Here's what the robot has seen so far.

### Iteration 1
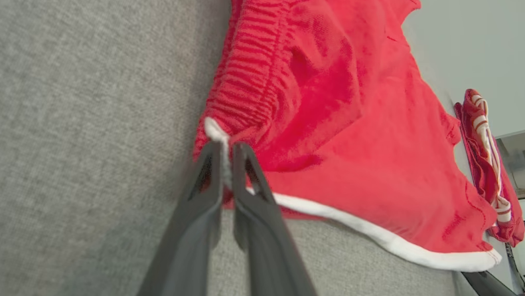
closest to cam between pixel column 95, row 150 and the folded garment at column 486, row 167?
pixel column 95, row 150

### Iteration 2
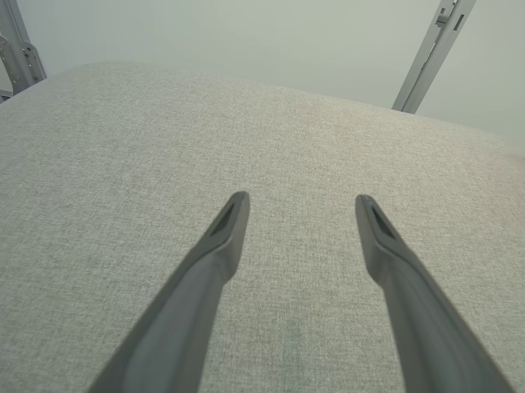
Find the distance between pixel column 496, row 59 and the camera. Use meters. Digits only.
0.559
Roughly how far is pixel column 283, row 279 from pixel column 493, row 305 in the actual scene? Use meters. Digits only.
0.152
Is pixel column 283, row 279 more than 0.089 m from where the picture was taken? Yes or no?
Yes
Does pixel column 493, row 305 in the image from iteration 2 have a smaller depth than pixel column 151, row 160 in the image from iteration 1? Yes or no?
No
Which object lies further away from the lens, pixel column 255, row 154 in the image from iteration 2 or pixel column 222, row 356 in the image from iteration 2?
pixel column 255, row 154 in the image from iteration 2
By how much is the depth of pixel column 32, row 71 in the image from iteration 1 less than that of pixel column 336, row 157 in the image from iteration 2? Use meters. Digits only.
0.190
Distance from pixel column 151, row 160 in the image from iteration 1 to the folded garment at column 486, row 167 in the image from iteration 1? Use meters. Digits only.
0.436
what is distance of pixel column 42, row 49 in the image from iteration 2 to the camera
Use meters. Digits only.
0.655
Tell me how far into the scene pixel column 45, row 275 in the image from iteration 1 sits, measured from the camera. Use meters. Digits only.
0.069
